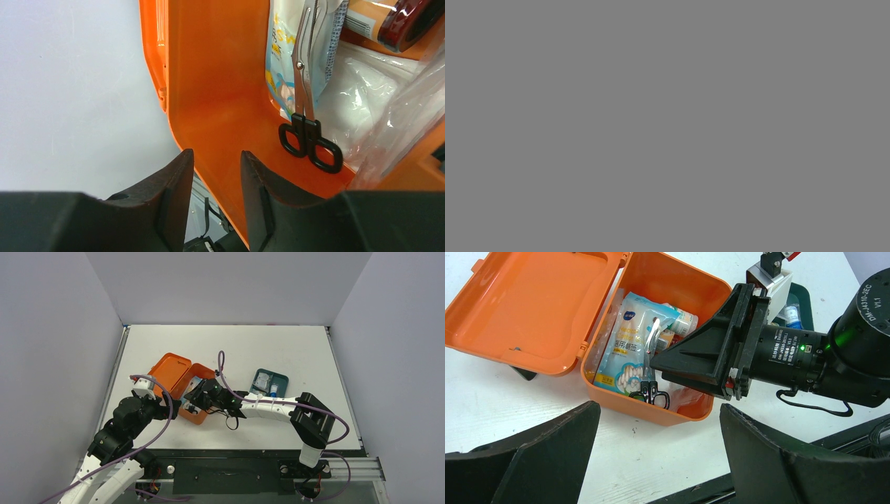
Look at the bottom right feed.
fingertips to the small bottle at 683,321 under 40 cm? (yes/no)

yes

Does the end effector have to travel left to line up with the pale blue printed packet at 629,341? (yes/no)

yes

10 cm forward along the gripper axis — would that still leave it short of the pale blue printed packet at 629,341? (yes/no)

yes

